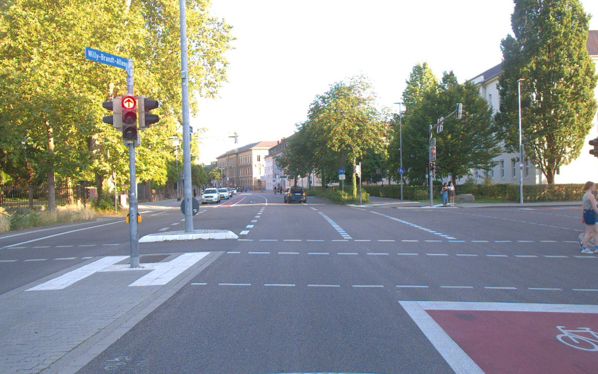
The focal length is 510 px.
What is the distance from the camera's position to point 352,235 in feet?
53.0

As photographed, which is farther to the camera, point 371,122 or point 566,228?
point 371,122

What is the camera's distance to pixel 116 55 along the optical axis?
968 centimetres

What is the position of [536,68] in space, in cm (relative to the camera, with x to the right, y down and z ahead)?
(1828, -869, 3919)

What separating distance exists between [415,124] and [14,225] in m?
35.3

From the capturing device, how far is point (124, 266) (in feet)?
33.5

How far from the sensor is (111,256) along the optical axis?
12080mm

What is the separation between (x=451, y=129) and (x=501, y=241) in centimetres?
3093

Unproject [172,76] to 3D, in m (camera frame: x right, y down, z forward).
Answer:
(-10.39, -8.61, 42.05)

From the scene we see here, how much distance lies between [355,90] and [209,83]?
40.2 feet

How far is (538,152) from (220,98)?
26.8 m

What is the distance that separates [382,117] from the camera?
42473 millimetres

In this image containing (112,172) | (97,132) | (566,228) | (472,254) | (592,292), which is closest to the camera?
(592,292)

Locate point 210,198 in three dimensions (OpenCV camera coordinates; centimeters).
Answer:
(-975, 125, 5649)

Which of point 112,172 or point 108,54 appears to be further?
point 112,172

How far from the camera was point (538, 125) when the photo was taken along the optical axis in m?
42.4

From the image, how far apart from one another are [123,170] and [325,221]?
19.8 meters

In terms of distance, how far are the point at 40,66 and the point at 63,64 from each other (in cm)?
230

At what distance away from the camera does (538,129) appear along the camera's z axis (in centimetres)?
4210

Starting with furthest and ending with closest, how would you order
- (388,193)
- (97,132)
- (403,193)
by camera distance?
(388,193) → (403,193) → (97,132)

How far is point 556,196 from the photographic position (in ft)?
124

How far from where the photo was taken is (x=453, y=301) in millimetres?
6884

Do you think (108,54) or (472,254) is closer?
(108,54)
